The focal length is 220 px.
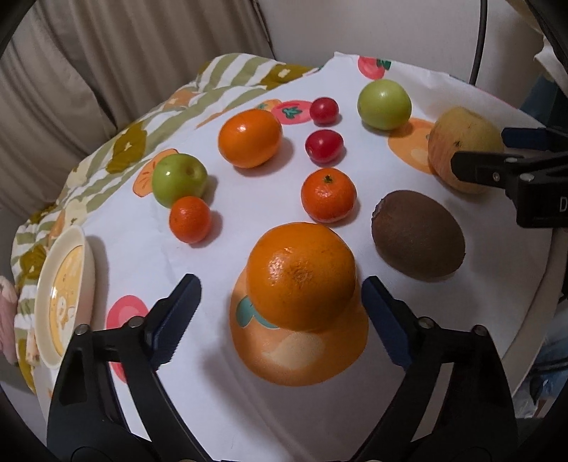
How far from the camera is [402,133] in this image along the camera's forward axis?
7.38 inches

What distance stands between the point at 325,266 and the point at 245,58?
1.029 metres

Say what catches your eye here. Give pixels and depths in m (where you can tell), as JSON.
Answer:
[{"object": "kiwi", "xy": [419, 235], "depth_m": 0.098}, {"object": "cream plate", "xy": [66, 295]}, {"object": "white printed cloth", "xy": [249, 213], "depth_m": 0.174}, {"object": "yellow apple", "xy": [462, 142], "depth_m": 0.105}]

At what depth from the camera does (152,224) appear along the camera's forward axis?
196 mm

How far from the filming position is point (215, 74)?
828 millimetres

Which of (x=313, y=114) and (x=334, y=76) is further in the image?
(x=334, y=76)

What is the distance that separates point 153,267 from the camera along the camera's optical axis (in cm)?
16.7

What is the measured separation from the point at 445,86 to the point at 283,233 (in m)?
0.230

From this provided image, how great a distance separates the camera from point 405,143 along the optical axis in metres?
0.179

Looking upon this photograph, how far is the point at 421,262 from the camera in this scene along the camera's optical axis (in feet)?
0.313

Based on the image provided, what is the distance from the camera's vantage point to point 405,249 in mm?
100

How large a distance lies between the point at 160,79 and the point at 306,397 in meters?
1.390

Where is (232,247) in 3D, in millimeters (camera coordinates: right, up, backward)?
(-37, -22, -160)

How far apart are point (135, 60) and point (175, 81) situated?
294 mm

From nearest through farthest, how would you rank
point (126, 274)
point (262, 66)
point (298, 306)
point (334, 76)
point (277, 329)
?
point (298, 306) → point (277, 329) → point (126, 274) → point (334, 76) → point (262, 66)

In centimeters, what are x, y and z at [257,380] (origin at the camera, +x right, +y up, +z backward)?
(-1.4, -9.6, -10.3)

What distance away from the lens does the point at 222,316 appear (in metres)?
0.132

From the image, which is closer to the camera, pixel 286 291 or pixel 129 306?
pixel 286 291
